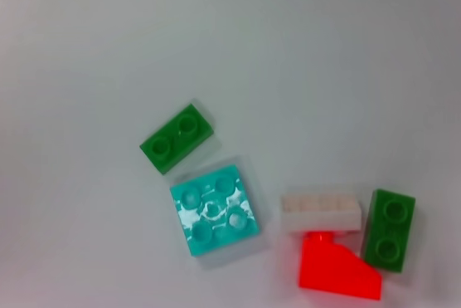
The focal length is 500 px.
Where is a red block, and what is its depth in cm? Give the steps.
Pixel: (338, 271)
Opposite edges: (300, 257), (376, 270)
Size in pixels = √((376 − 300)² + (270 − 257)²) = 77 px
Actual size ≈ 3.0 cm
Distance = focal length × actual size ÷ size in pixels = 500 × 3.0 ÷ 77 = 19.5 cm
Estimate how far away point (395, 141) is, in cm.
22.4
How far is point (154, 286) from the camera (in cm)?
22.1
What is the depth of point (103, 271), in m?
0.225
